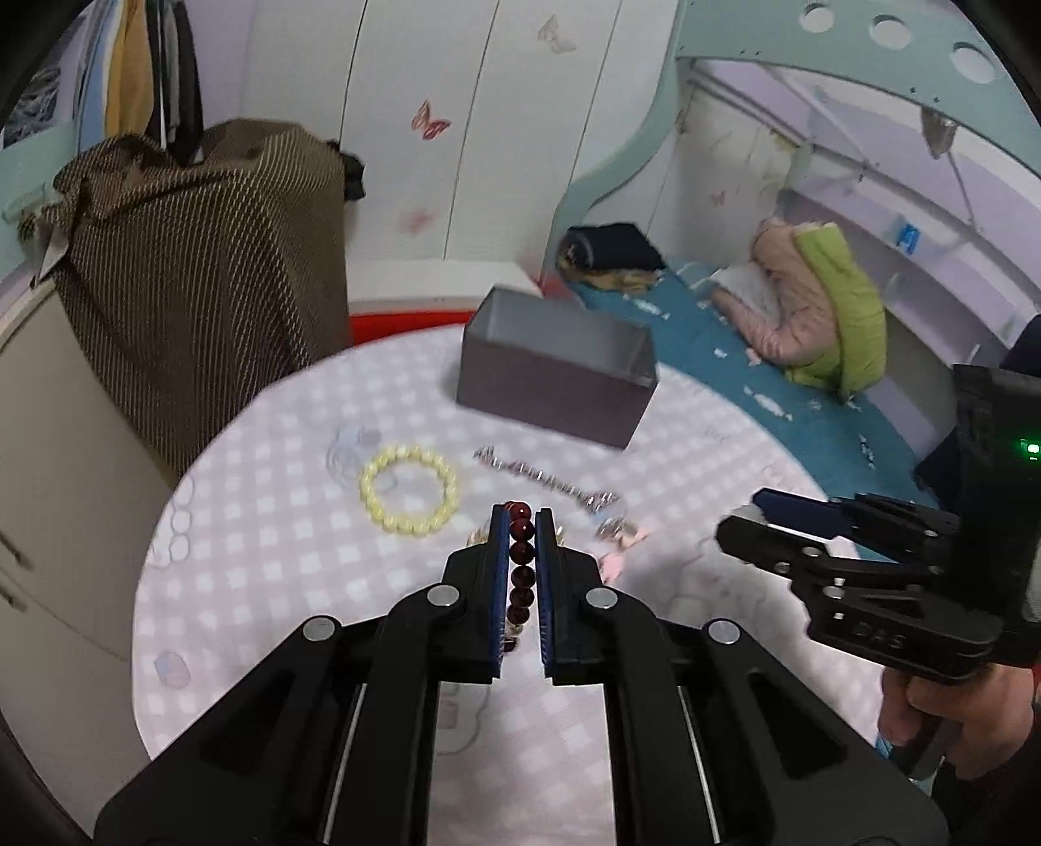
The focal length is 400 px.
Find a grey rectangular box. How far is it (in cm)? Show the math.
Location: (558, 365)
Edge pixels: (463, 339), (653, 391)
Apparent span = sqrt((653 - 463)^2 + (391 - 339)^2) = 197 px
Actual span: about 13.8 cm
Distance from the camera = focal length * actual span / apparent span = 400 * 13.8 / 197 = 28.0 cm
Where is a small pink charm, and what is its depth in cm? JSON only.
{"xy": [612, 562], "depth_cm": 23.2}
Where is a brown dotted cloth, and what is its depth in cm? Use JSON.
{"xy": [200, 283], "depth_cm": 43.3}
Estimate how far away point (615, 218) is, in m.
1.367
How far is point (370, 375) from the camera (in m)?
0.323
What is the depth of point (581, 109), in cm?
104.0
